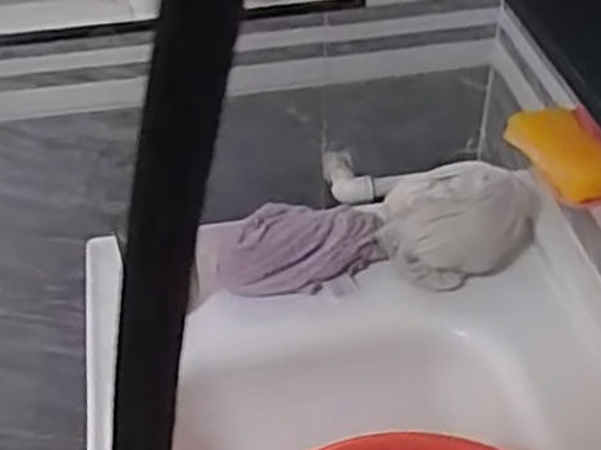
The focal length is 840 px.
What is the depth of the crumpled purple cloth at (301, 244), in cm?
91.3
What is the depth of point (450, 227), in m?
0.882
